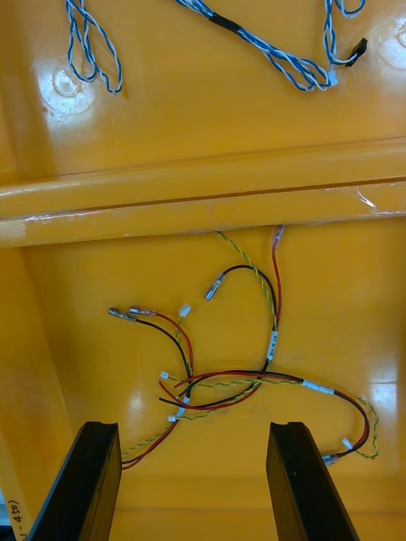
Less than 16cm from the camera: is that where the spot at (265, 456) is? no
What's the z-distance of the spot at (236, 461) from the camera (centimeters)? approximately 28.6cm
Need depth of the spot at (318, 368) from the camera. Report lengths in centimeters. approximately 25.2cm
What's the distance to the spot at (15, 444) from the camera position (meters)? approximately 0.227m
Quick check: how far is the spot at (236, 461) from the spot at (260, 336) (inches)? approximately 4.8in
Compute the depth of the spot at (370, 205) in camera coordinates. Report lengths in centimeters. approximately 15.4cm
